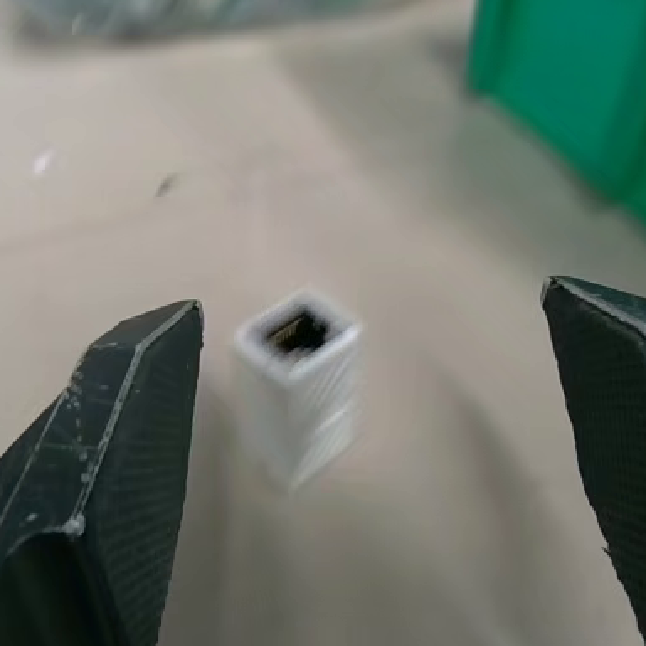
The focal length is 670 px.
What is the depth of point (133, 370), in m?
0.072
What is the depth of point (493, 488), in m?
0.133
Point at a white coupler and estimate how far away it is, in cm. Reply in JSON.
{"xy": [298, 386], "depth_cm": 11.1}
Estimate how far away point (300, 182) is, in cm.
22.4
